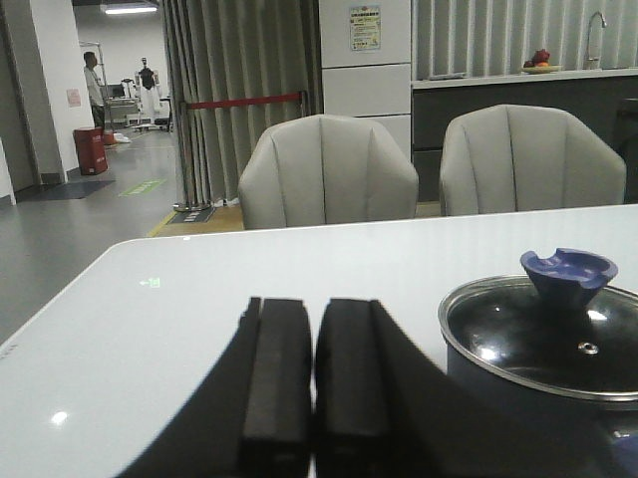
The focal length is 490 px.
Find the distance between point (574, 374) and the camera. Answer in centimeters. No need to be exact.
30

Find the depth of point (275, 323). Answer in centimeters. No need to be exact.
10

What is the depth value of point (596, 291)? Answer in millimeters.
322

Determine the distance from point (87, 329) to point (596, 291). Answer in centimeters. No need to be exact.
53

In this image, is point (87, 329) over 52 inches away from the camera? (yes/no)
no

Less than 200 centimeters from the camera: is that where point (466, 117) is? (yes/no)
yes

